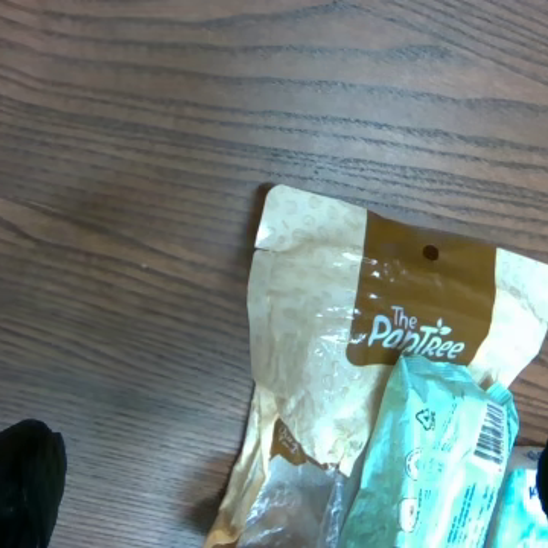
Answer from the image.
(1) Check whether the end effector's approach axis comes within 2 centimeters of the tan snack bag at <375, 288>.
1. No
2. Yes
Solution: 1
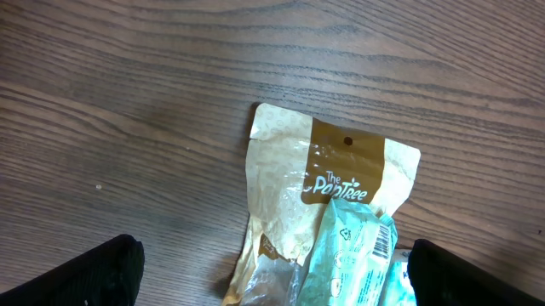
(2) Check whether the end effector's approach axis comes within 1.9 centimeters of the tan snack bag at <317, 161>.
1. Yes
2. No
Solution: 2
